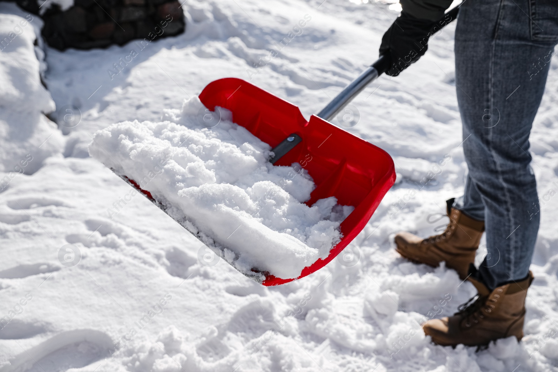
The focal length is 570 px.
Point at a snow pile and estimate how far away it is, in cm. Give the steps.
Position in the image: (225, 188)
Endpoints: (111, 125), (330, 248)
Size in the image = √((330 − 111)² + (248 − 125)²) = 251 px
Actual size ≈ 51.4 cm
Distance from the camera = focal length × actual size ÷ size in the image = 570 × 51.4 ÷ 251 = 116.7 cm
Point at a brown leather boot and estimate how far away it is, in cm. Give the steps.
Position in the image: (484, 317)
Endpoints: (432, 340), (526, 295)
Size in the image = √((526 − 432)² + (340 − 295)²) = 104 px
Actual size ≈ 24.9 cm
Distance from the camera = focal length × actual size ÷ size in the image = 570 × 24.9 ÷ 104 = 136.5 cm
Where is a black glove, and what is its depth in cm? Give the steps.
Position in the image: (406, 42)
Endpoints: (386, 73), (420, 19)
Size in the image = √((420 − 386)² + (73 − 19)²) = 64 px
Actual size ≈ 15.0 cm
Distance from the camera = focal length × actual size ÷ size in the image = 570 × 15.0 ÷ 64 = 133.6 cm
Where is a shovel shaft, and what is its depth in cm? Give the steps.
Position in the image: (374, 73)
Endpoints: (318, 116), (459, 8)
Size in the image = √((459 − 318)² + (116 − 8)²) = 178 px
Actual size ≈ 42.7 cm
Distance from the camera = focal length × actual size ÷ size in the image = 570 × 42.7 ÷ 178 = 136.7 cm
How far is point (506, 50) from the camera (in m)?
1.128
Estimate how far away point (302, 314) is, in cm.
142.7
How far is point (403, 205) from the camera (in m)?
1.774
